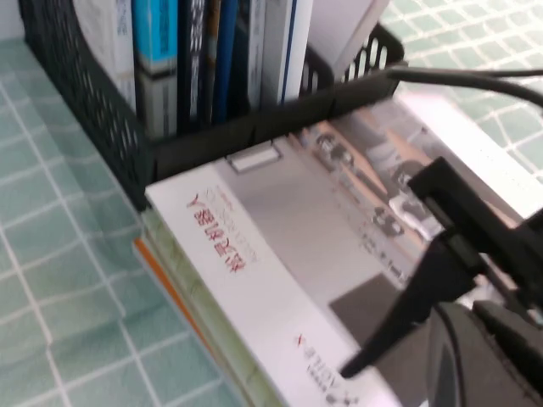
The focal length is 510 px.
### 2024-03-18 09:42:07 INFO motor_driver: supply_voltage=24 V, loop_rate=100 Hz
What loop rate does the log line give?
100 Hz

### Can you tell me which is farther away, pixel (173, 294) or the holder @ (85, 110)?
the holder @ (85, 110)

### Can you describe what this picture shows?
A black gripper is over a stack of books or magazines next to a black basket of upright books, all on a green checked cloth.

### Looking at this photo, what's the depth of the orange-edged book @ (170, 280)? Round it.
37 centimeters

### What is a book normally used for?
Reading

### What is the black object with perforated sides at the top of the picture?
It is a black plastic basket with books standing in it.

